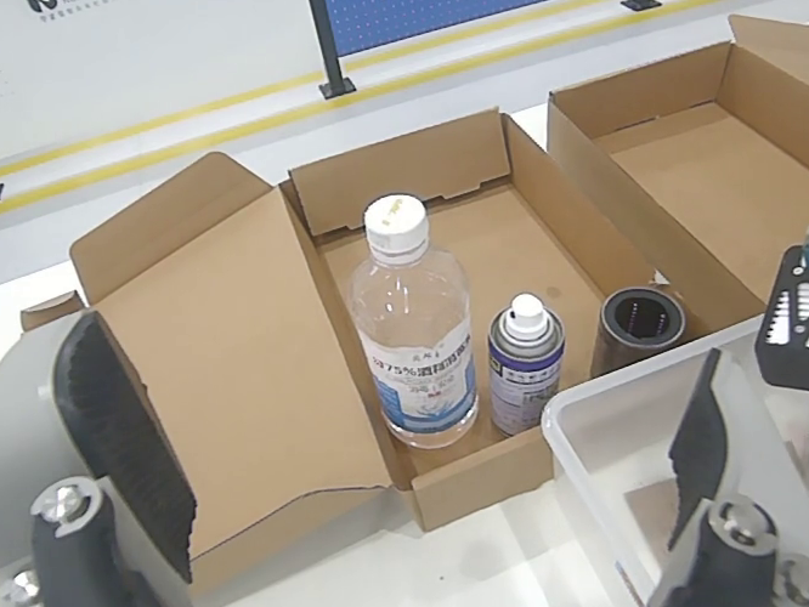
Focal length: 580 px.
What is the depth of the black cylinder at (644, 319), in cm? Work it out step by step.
Physical span ≈ 5.7 cm
Edge pixels: (595, 339), (680, 306)
Apparent span = sqrt((680 - 595)^2 + (339 - 306)^2) = 91 px
Depth = focal length * physical span / apparent span = 580 * 5.7 / 91 = 36.3 cm
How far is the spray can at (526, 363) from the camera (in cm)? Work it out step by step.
Physical span ≈ 4.2 cm
Edge pixels: (488, 363), (561, 363)
Apparent span = 561 - 488 = 73 px
Depth = focal length * physical span / apparent span = 580 * 4.2 / 73 = 33.4 cm
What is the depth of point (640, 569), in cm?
25.5
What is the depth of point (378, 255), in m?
0.293
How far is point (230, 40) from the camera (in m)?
2.206
